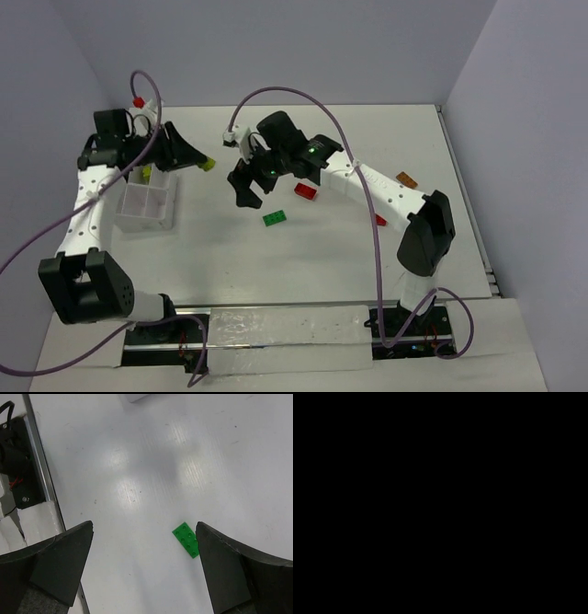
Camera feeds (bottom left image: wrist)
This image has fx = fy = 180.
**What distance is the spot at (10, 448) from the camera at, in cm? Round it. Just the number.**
35

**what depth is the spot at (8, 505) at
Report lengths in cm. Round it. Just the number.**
42

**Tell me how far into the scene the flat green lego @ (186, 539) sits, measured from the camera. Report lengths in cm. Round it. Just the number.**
34

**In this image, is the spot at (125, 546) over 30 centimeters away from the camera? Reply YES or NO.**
YES

